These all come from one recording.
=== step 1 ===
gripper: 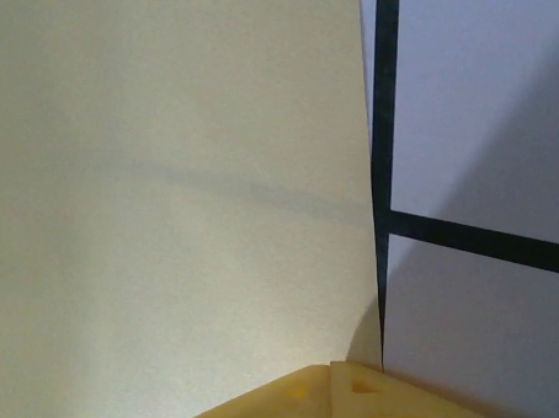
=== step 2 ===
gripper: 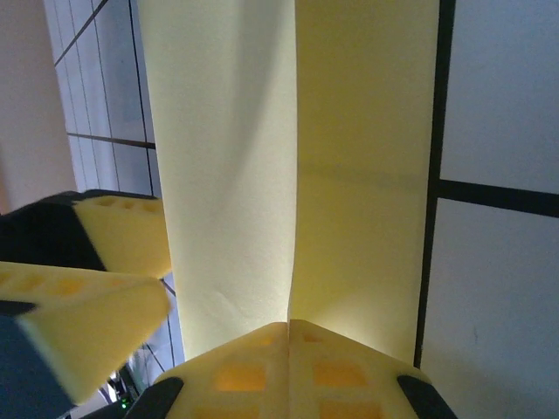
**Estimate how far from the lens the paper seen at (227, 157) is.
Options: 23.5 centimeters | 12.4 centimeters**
12.4 centimeters

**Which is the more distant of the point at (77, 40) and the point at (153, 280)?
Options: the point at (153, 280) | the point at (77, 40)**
the point at (77, 40)

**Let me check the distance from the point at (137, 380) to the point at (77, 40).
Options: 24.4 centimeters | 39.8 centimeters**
39.8 centimeters

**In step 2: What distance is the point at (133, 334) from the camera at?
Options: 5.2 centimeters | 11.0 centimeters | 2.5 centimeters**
11.0 centimeters

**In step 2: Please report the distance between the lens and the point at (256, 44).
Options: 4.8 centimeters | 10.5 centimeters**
10.5 centimeters

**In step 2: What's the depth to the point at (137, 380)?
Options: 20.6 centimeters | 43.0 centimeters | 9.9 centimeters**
43.0 centimeters

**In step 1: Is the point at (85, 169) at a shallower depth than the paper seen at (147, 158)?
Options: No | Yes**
No

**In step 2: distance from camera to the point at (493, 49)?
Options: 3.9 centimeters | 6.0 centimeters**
6.0 centimeters

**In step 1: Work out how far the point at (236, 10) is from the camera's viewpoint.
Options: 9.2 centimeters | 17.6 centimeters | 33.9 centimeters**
9.2 centimeters

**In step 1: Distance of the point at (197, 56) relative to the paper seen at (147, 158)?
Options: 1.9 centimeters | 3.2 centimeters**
3.2 centimeters

